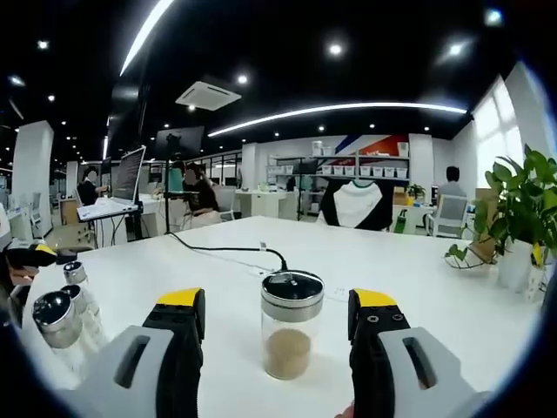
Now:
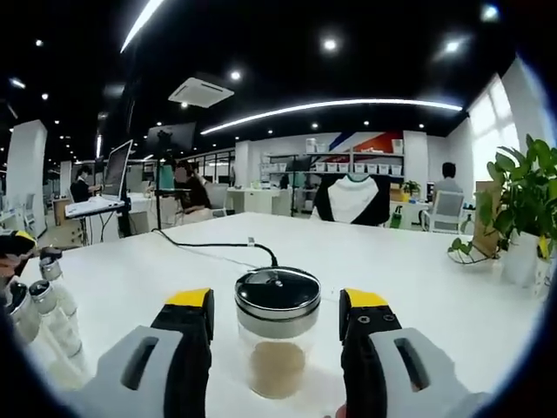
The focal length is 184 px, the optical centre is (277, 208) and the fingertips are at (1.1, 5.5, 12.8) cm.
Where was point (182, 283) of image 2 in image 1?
[190, 284]
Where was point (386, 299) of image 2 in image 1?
[395, 299]
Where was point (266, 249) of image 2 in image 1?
[277, 254]
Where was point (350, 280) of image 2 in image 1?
[354, 282]
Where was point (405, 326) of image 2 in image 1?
[413, 326]
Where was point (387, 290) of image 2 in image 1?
[391, 290]
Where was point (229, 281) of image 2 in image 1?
[242, 283]
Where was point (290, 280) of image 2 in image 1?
[301, 280]
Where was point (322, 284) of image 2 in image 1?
[325, 283]
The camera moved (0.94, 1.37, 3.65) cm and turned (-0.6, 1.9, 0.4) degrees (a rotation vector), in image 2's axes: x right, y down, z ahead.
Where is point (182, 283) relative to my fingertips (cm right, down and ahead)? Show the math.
Match in image 1: (190, 284)
Lens distortion: too large to triangulate
Estimated depth ≈ 29.3 cm
Right of the camera ≈ -17.8 cm
Down from the camera ≈ 14.1 cm
From the fingertips = (right, down, depth) − fingertips = (-17.8, 14.1, 29.3) − (1.1, 5.5, 12.8) = (-18.9, 8.6, 16.5) cm
Is that point where the fingertips would close? no
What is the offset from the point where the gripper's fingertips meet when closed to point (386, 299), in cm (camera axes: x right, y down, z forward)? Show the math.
Match in image 1: (395, 299)
Lens distortion: too large to triangulate
Estimated depth ≈ 24.3 cm
Right of the camera ≈ 18.6 cm
Down from the camera ≈ 15.3 cm
From the fingertips = (right, down, depth) − fingertips = (18.6, 15.3, 24.3) − (1.1, 5.5, 12.8) = (17.5, 9.8, 11.5) cm
Is that point where the fingertips would close? no
